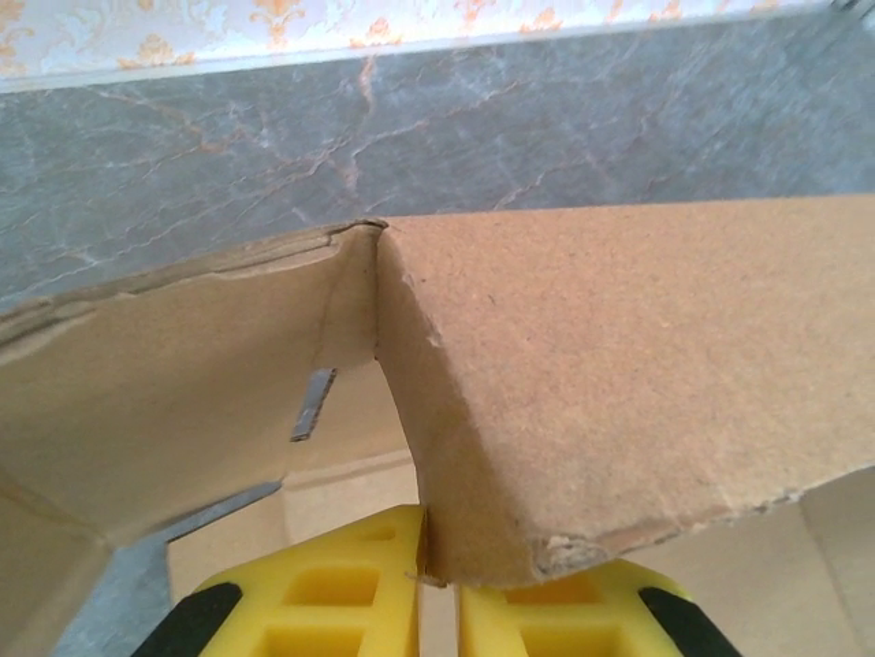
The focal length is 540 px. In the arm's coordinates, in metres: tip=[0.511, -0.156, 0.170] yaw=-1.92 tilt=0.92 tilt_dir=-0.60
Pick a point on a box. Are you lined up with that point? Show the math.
Box: at (639, 382)
Spot straight below the gripper: (437, 529)
Error right in the picture ≈ 0.015 m
Error up in the picture ≈ 0.015 m
Picture right, in the arm's axes = (cos(yaw), sin(yaw)) = (cos(-1.92), sin(-1.92)) = (-0.342, -0.940)
Picture up, in the arm's axes = (-sin(yaw), cos(yaw)) = (0.940, -0.342)
Move = error right * picture right + error up * picture up = 0.015 * (-0.342, -0.940) + 0.015 * (0.940, -0.342) = (0.009, -0.019) m
Goal = tip + move = (0.511, -0.156) + (0.009, -0.019) = (0.520, -0.175) m
Distance to move = sqrt(0.009^2 + (-0.019)^2) = 0.021 m
Lined up (within 0.02 m)? 0.021 >= 0.02, so no
